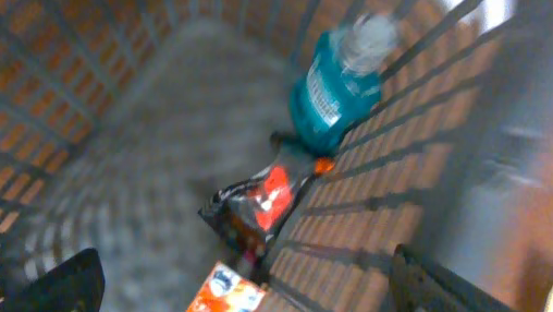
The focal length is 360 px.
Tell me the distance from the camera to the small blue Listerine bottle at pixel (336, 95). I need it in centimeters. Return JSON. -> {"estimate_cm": 28.1}
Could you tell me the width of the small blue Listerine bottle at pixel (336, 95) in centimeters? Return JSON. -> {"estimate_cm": 6.3}
